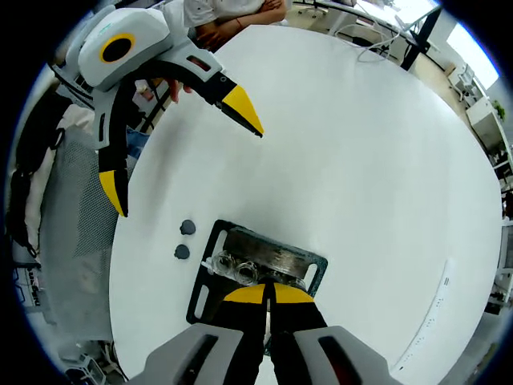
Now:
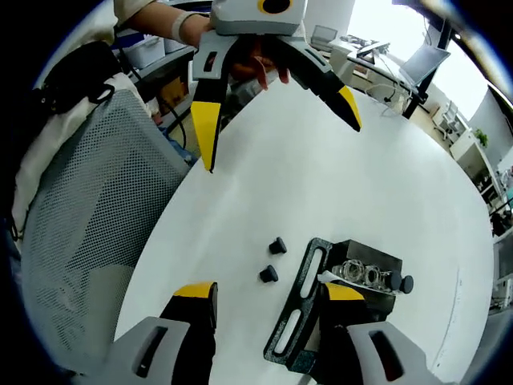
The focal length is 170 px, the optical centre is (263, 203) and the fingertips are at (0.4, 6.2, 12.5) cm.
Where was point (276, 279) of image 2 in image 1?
[186, 257]
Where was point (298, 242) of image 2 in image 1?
[206, 224]
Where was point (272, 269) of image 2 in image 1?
[183, 248]
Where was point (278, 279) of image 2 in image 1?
[189, 256]
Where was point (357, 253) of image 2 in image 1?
[234, 246]
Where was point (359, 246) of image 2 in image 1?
[241, 239]
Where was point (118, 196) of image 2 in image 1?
[93, 200]
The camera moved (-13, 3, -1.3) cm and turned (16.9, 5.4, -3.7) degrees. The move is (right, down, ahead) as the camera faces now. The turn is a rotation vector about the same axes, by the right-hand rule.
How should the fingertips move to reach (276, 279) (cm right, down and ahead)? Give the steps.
Same point in image 1: (186, 257)
Lens distortion: too large to triangulate
Estimated depth: about 15.7 cm
Right of the camera: about 1.3 cm
Down from the camera: about 7.6 cm
From the fingertips = (right, down, depth) - fingertips = (1.3, 7.6, 15.7) - (0.4, 6.2, 12.5) = (0.9, 1.4, 3.2) cm
Between the fingers? no
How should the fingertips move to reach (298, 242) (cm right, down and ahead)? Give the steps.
Same point in image 1: (206, 224)
Lens distortion: small
Corrected for the turn = (206, 224) rotated by (-16.9, -5.4, 3.7) degrees = (179, 276)
Shift in x = 179 - 298 = -119 px
Pixels from centre = 179 - 263 = -84 px
Depth = (focal length * move right - pixels from centre * move ahead) / shift = (170 * (-13) - (-84) * (-1.3)) / (-119) = (-2210 - 109.2) / (-119) = -2319.2 / (-119) = 19.5 cm
Right of the camera: about 4.1 cm
Down from the camera: about 4.7 cm
From the fingertips = (right, down, depth) - fingertips = (4.1, 4.7, 19.5) - (0.4, 6.2, 12.5) = (3.7, -1.5, 7.0) cm
Between the fingers? no
